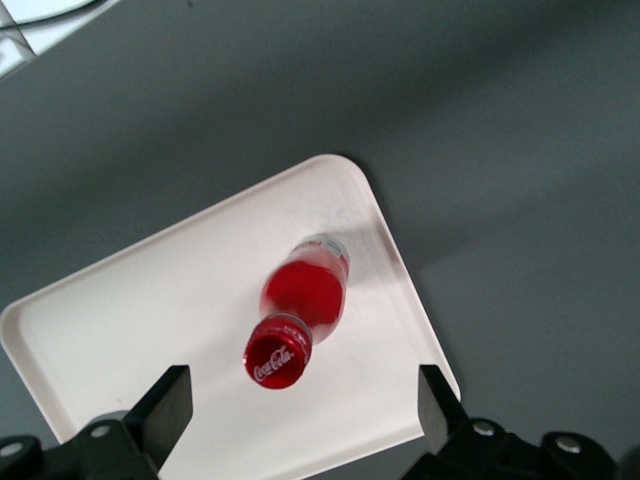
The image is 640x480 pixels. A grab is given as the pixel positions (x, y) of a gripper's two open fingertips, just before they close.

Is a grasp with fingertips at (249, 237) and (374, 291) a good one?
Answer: No

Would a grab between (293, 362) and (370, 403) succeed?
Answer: No

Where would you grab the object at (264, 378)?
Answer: [[239, 314], [331, 348]]

